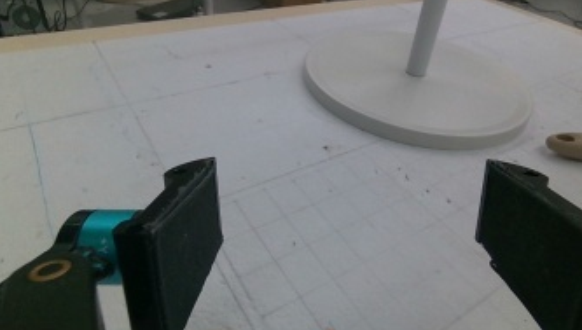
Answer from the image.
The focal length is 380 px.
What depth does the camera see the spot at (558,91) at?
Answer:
About 362 millimetres.
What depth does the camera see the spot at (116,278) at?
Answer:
About 76 millimetres.
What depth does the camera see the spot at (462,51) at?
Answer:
About 397 millimetres.
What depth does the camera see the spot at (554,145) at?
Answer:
About 271 millimetres.
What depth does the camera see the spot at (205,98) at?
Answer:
About 310 millimetres.
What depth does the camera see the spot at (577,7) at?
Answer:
About 2946 millimetres.
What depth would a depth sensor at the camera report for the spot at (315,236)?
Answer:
About 206 millimetres.
